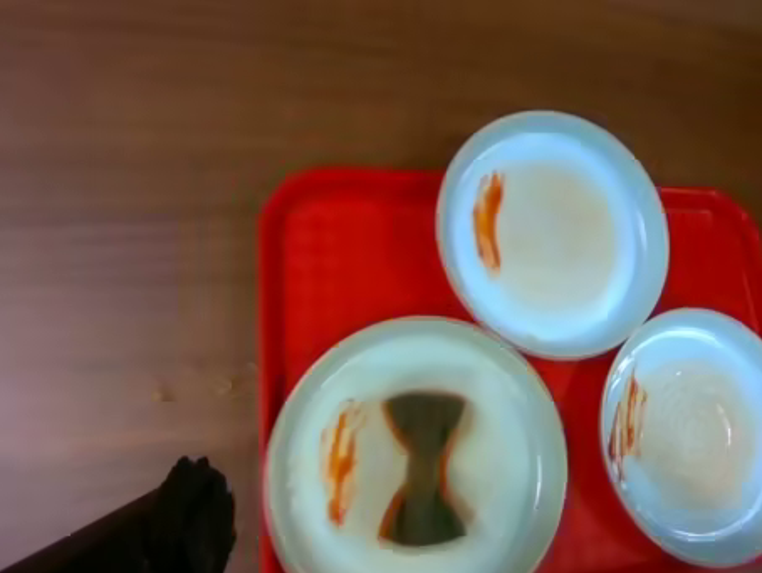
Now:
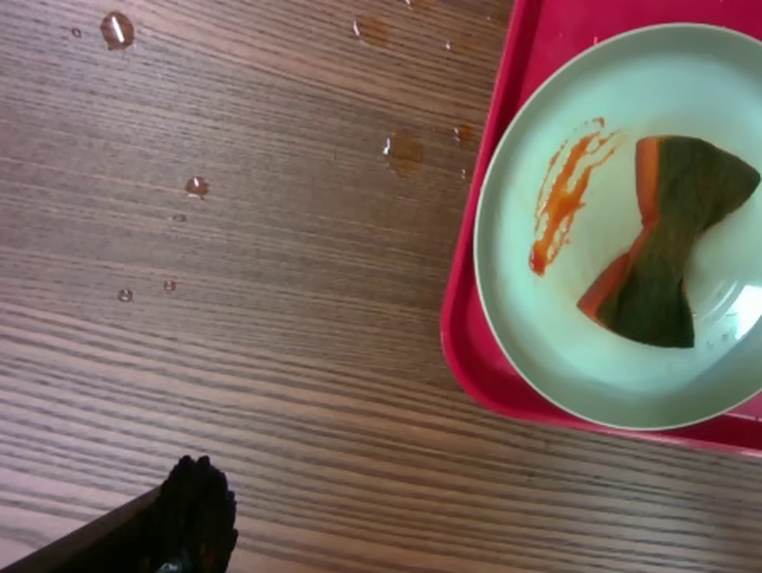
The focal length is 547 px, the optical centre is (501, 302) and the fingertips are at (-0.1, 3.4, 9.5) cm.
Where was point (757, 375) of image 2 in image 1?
[539, 545]
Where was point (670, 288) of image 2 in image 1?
[430, 498]
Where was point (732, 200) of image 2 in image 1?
[453, 422]
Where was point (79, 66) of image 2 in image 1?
out of view
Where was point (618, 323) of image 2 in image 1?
[406, 540]
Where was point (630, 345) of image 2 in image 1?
[433, 552]
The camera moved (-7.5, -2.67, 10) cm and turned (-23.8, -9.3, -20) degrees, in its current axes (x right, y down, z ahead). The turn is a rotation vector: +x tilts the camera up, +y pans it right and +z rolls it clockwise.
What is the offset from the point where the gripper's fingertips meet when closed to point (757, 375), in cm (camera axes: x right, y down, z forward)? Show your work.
In image 1: (539, 545)
Lens distortion: small
Without the rotation = (539, 545) rotated by (23.8, 9.3, 20) degrees = (580, 322)
Shift in x = 580 - 757 = -177 px
Pixels from centre = 580 - 501 = 79 px
Depth = (focal length * move right - pixels from centre * move ahead) / shift = (547 * (-7.5) - 79 * 10) / (-177) = (-4102.5 - 790) / (-177) = -4892.5 / (-177) = 27.6 cm
Right of the camera = (x - centre x) * depth / focal length = (757 - 501) * 27.6 / 547 = 12.9 cm
Down from the camera = (y - centre y) * depth / focal length = (375 - 302) * 27.6 / 547 = 3.7 cm
Offset = (right, down, depth) - fingertips = (12.9, 3.7, 27.6) - (-0.1, 3.4, 9.5) = (13.0, 0.3, 18.1) cm
Would the fingertips close on that exact spot? no
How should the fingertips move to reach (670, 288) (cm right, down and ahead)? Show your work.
In image 1: (430, 498)
Lens distortion: small
Without the rotation = (430, 498) rotated by (23.8, 9.3, 20) degrees = (500, 247)
Shift in x = 500 - 670 = -170 px
Pixels from centre = 500 - 501 = -1 px
Depth = (focal length * move right - pixels from centre * move ahead) / shift = (547 * (-7.5) - (-1) * 10) / (-170) = (-4102.5 - (-10)) / (-170) = -4092.5 / (-170) = 24.1 cm
Right of the camera = (x - centre x) * depth / focal length = (670 - 501) * 24.1 / 547 = 7.4 cm
Down from the camera = (y - centre y) * depth / focal length = (288 - 302) * 24.1 / 547 = -0.6 cm
Offset = (right, down, depth) - fingertips = (7.4, -0.6, 24.1) - (-0.1, 3.4, 9.5) = (7.5, -4.0, 14.6) cm
Would the fingertips close on that exact spot? no
